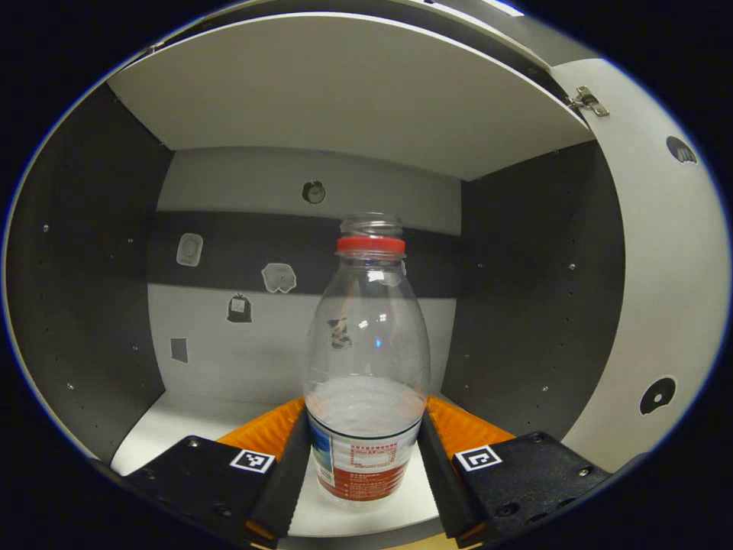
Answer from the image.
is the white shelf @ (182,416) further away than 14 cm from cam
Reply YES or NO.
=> YES
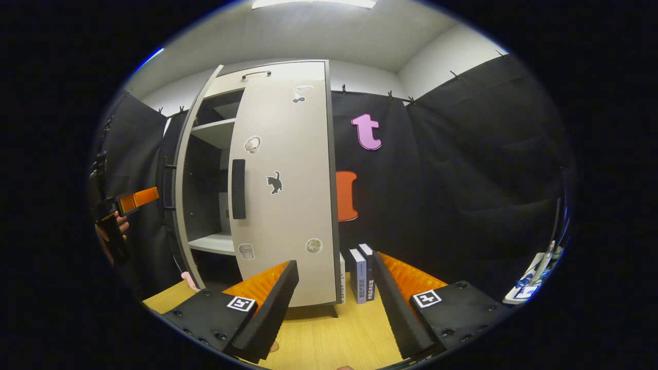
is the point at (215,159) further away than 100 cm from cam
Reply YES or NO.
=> NO
